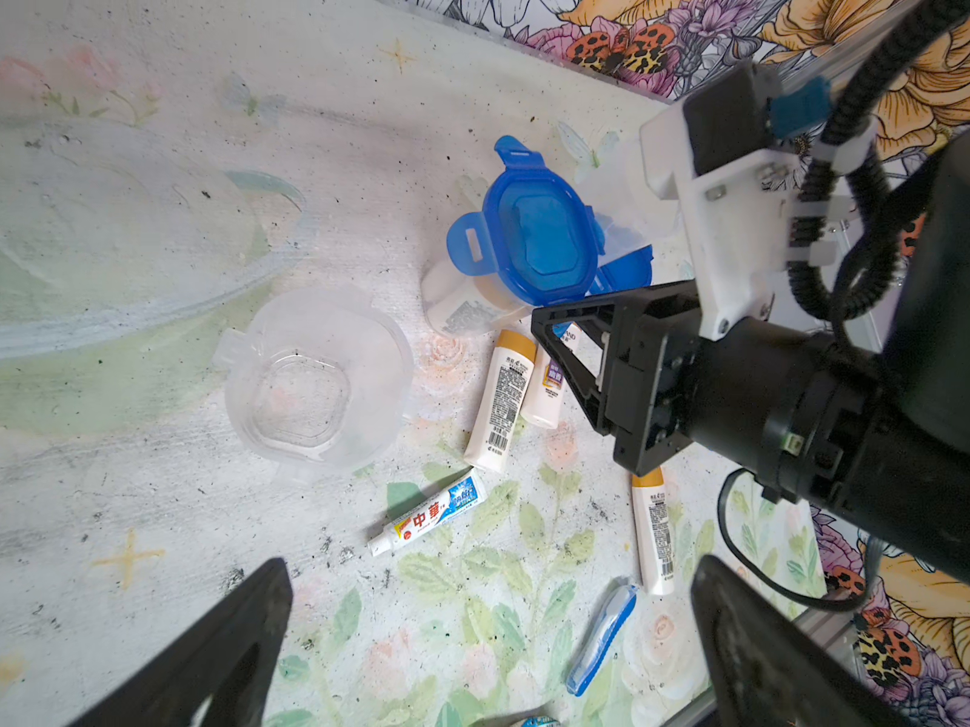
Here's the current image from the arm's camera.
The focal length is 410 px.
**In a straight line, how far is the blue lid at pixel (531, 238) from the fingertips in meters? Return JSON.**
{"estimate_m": 0.194}

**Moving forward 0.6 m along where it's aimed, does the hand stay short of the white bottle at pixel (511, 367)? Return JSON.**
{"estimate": false}

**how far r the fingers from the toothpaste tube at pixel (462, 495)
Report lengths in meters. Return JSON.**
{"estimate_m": 0.256}

